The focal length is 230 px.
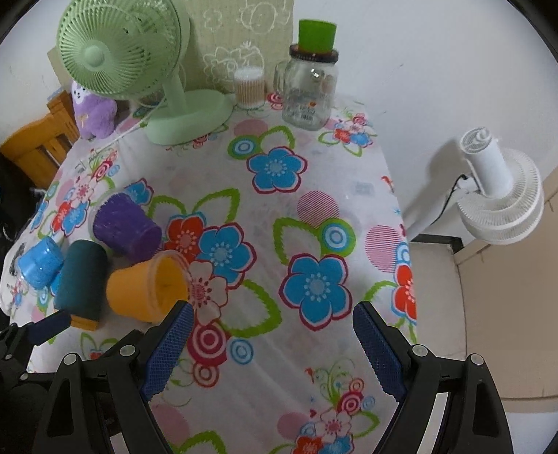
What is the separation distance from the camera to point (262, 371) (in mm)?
191

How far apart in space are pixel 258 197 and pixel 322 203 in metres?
0.08

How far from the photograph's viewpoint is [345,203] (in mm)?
289

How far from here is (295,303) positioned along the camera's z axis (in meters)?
0.23

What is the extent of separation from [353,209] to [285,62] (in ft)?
1.03

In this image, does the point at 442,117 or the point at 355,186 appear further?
the point at 442,117

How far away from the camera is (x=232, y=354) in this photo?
19.8 cm

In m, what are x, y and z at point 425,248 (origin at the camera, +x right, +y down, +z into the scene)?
(0.809, 0.104, 1.044)

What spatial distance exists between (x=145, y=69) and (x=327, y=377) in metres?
0.41

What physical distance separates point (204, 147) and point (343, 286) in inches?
11.41

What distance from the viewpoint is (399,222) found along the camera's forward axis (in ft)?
0.92

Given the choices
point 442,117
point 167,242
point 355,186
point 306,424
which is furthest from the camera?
point 442,117

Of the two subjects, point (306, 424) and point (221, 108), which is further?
point (221, 108)

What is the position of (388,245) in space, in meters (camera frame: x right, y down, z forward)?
(0.139, 0.021, 0.262)

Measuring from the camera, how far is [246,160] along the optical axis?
32.0 cm

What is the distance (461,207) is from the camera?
0.44 m

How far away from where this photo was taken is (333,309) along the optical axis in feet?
0.73

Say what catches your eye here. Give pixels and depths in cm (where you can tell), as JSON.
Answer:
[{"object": "yellow cup", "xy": [143, 289], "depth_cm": 16.2}, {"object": "green fan", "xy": [129, 66]}, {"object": "purple cup", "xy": [127, 227], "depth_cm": 20.6}, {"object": "cotton-swab tub", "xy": [249, 86], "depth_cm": 34.3}, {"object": "white fan", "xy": [501, 198]}]
